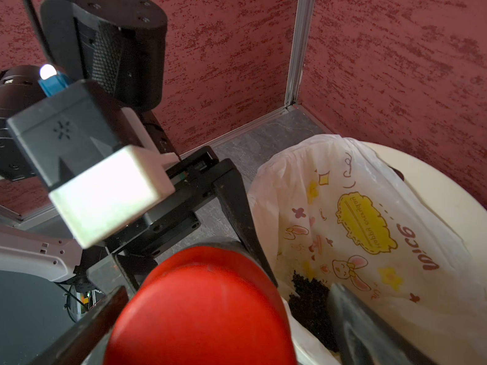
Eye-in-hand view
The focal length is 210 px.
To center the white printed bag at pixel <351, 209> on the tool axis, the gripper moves 19.5 centimetres to the right and 9.5 centimetres down.
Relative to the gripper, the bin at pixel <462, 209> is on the right.
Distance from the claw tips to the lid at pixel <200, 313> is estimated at 3.4 centimetres.
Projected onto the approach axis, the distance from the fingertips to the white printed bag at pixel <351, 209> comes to 21.5 centimetres.
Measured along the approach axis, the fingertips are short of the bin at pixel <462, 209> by 14.0 centimetres.
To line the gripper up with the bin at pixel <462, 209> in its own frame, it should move 27.0 centimetres to the right and 4.6 centimetres down.
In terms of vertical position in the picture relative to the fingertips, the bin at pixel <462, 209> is further up.
